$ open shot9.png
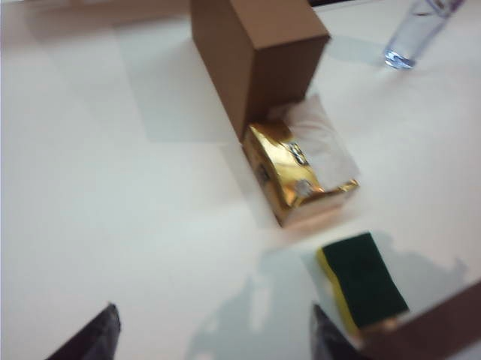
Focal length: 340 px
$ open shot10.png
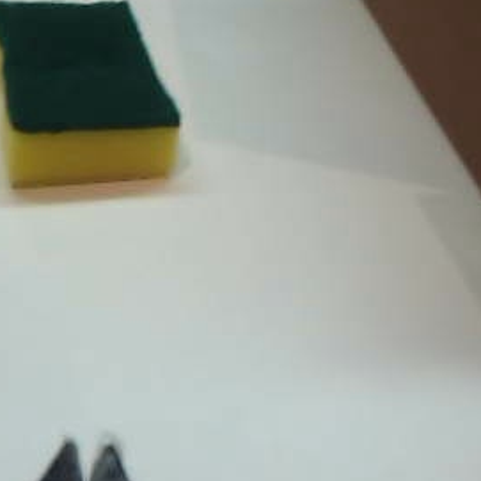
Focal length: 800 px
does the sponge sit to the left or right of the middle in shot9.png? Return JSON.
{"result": "right"}

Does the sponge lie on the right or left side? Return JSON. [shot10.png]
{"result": "left"}

